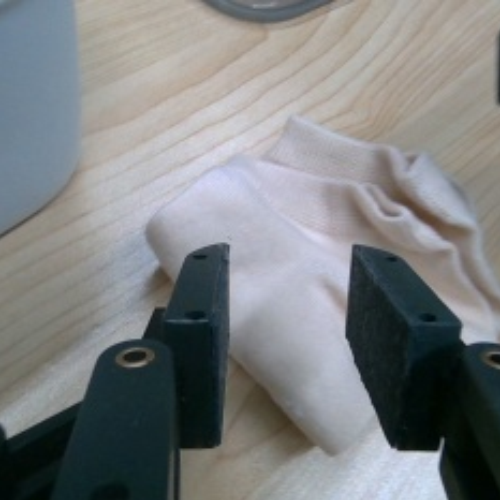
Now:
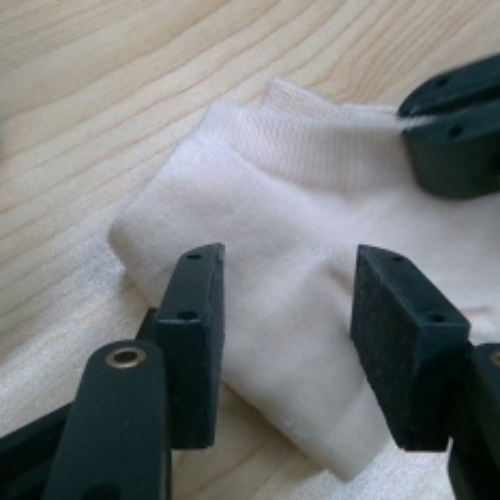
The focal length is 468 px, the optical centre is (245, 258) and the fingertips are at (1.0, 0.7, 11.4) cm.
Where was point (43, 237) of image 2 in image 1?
[114, 239]
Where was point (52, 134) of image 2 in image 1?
[119, 151]
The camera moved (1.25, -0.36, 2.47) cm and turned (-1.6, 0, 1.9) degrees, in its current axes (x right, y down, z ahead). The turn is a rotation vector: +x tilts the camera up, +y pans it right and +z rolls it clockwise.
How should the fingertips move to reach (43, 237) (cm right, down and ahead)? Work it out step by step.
Match in image 1: (114, 239)
Lens distortion: small
Corrected for the turn = (114, 239) rotated by (1.6, 0, -1.9) degrees = (113, 230)
Disparity in x = 113 - 43 = 70 px
Pixels from centre = 113 - 245 = -132 px
Depth = (focal length * move right - pixels from centre * move ahead) / disparity = (468 * 1.25 - (-132) * 2.47) / 70 = (585 - (-326.04)) / 70 = 911.04 / 70 = 13.0 cm
Right of the camera = (x - centre x) * depth / focal length = (43 - 245) * 13.0 / 468 = -5.6 cm
Down from the camera = (y - centre y) * depth / focal length = (237 - 258) * 13.0 / 468 = -0.6 cm
From the fingertips = (right, down, depth) - fingertips = (-5.6, -0.6, 13.0) - (1.0, 0.7, 11.4) = (-6.6, -1.3, 1.6) cm
Would the fingertips close on that exact spot? no
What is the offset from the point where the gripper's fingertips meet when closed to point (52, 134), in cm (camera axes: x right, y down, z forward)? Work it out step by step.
Match in image 1: (119, 151)
Lens distortion: small
Corrected for the turn = (119, 151) rotated by (1.6, 0, -1.9) degrees = (114, 141)
Disparity in x = 114 - 52 = 62 px
Pixels from centre = 114 - 245 = -131 px
Depth = (focal length * move right - pixels from centre * move ahead) / disparity = (468 * 1.25 - (-131) * 2.47) / 62 = (585 - (-323.57)) / 62 = 908.57 / 62 = 14.7 cm
Right of the camera = (x - centre x) * depth / focal length = (52 - 245) * 14.7 / 468 = -6.1 cm
Down from the camera = (y - centre y) * depth / focal length = (134 - 258) * 14.7 / 468 = -3.9 cm
From the fingertips = (right, down, depth) - fingertips = (-6.1, -3.9, 14.7) - (1.0, 0.7, 11.4) = (-7.1, -4.6, 3.3) cm
Would the fingertips close on that exact spot? no
